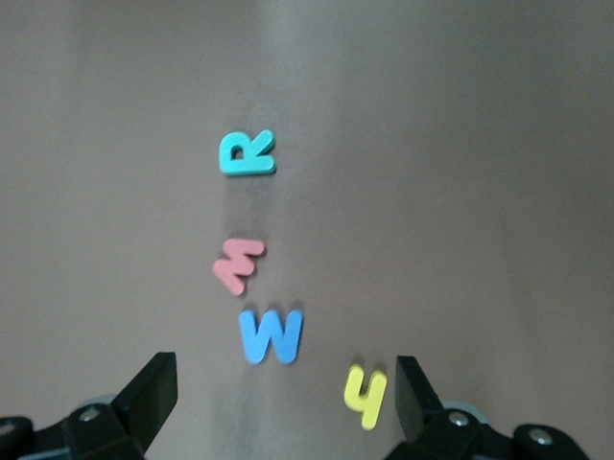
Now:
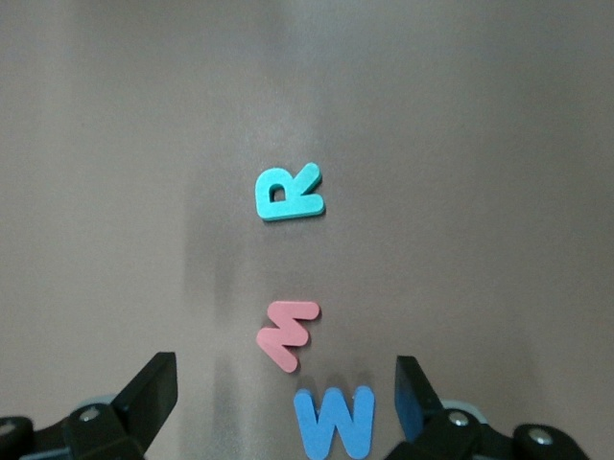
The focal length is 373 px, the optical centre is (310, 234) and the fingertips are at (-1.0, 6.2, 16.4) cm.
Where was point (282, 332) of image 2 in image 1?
[233, 264]
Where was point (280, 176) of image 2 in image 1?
[241, 139]
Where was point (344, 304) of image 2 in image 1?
[286, 245]
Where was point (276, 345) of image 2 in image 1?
[228, 274]
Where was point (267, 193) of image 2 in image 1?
[229, 152]
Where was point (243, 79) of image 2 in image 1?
[217, 56]
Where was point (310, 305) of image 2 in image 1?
[258, 244]
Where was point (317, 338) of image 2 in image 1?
[261, 270]
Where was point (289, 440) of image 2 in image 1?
[234, 348]
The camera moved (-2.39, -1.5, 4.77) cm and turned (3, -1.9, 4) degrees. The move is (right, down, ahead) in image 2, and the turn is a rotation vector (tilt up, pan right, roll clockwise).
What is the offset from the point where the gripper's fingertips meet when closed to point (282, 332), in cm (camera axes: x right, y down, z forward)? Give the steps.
Same point in image 1: (233, 264)
Lens distortion: small
With the camera's turn undone = (233, 264) rotated by (-3, 1.9, -4) degrees = (248, 288)
Disparity in y = 288 − 332 = -44 px
Pixels from centre = 288 − 234 = 54 px
Depth = (focal length × move down − pixels from centre × move ahead) ÷ disparity = (373 × (-1.5) − 54 × 4.77) ÷ (-44) = (-559.5 − 257.58) ÷ (-44) = -817.08 ÷ (-44) = 18.6 cm
Right of the camera = (x − centre x) × depth ÷ focal length = (282 − 310) × 18.6 ÷ 373 = -1.4 cm
Down from the camera = (y − centre y) × depth ÷ focal length = (332 − 234) × 18.6 ÷ 373 = 4.9 cm
Offset = (right, down, depth) − fingertips = (-1.4, 4.9, 18.6) − (-1.0, 6.2, 16.4) = (-0.4, -1.3, 2.2) cm
Between the fingers? no
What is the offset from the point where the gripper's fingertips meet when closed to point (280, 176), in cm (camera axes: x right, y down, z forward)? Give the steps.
Same point in image 1: (241, 139)
Lens distortion: small
With the camera's turn undone = (241, 139) rotated by (-3, 1.9, -4) degrees = (249, 165)
Disparity in x = 249 − 280 = -31 px
Pixels from centre = 249 − 310 = -61 px
Depth = (focal length × move right − pixels from centre × move ahead) ÷ disparity = (373 × (-2.39) − (-61) × 4.77) ÷ (-31) = (-891.47 − (-290.97)) ÷ (-31) = -600.5 ÷ (-31) = 19.4 cm
Right of the camera = (x − centre x) × depth ÷ focal length = (280 − 310) × 19.4 ÷ 373 = -1.6 cm
Down from the camera = (y − centre y) × depth ÷ focal length = (176 − 234) × 19.4 ÷ 373 = -3.0 cm
Offset = (right, down, depth) − fingertips = (-1.6, -3.0, 19.4) − (-1.0, 6.2, 16.4) = (-0.6, -9.2, 3.0) cm
Between the fingers? no
